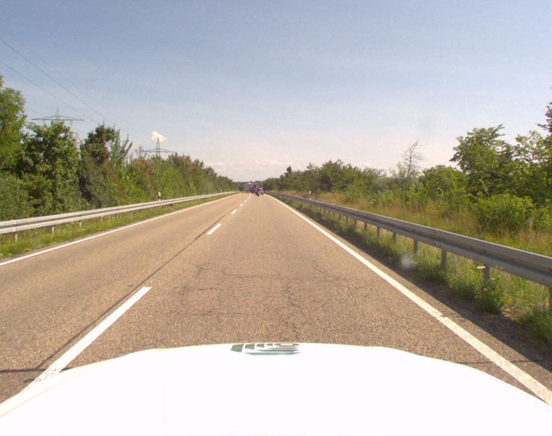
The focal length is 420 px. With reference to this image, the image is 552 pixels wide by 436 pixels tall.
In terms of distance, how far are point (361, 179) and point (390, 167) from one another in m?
7.45

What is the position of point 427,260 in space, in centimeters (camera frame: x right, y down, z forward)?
(256, 70, 737)

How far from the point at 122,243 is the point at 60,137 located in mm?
12222

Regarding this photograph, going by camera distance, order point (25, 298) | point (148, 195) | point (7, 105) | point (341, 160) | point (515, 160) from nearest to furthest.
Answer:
point (25, 298) → point (7, 105) → point (515, 160) → point (148, 195) → point (341, 160)

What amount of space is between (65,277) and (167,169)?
146ft

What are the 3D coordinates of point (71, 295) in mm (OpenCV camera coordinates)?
(-2984, 1105, 6046)

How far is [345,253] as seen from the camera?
955cm

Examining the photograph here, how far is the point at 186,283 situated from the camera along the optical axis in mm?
6796

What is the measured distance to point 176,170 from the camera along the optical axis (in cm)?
5235

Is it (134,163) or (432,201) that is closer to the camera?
(432,201)

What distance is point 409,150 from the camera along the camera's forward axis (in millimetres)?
40440

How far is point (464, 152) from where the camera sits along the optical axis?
66.9 feet

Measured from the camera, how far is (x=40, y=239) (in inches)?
449

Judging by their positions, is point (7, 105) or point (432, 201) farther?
point (432, 201)

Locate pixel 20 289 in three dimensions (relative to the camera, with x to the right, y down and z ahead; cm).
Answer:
(-409, 110, 661)

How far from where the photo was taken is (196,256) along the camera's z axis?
9477 millimetres

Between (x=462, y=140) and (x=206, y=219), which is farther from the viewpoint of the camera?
(x=462, y=140)

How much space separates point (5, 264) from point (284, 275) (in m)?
6.03

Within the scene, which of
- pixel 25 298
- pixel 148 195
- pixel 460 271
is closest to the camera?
pixel 25 298

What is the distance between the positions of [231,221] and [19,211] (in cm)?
866

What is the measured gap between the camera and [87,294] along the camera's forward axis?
6.19 metres

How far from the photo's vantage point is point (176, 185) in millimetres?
48093

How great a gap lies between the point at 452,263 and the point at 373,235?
462 centimetres
